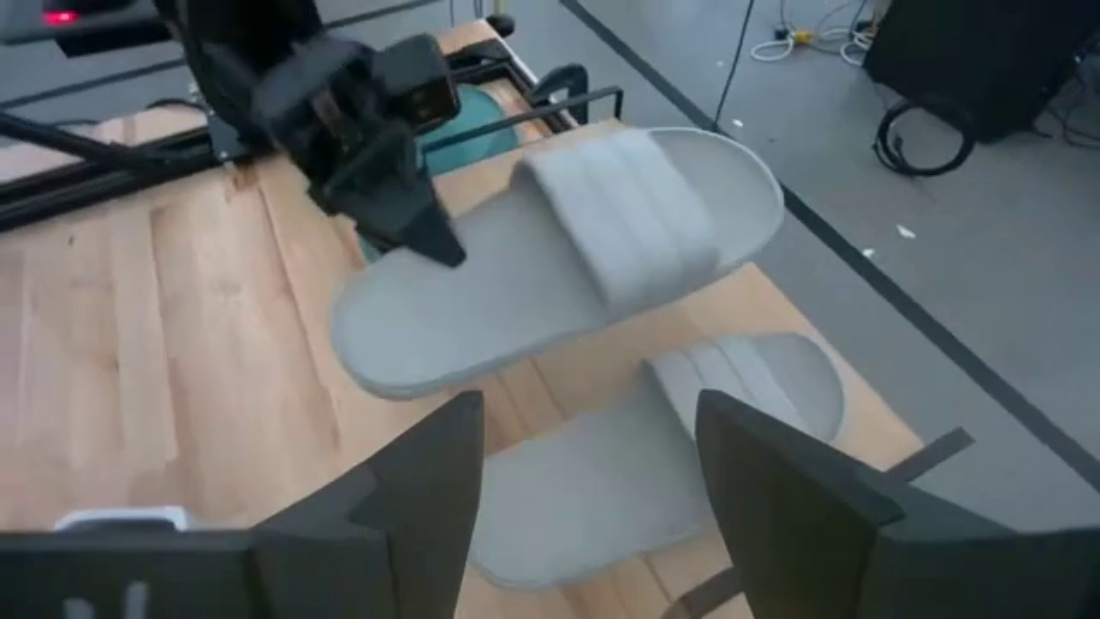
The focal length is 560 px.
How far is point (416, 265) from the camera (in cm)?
30.7
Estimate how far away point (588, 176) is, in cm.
28.8
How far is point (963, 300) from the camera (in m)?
1.555
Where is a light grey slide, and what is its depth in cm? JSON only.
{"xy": [636, 212], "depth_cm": 28.1}
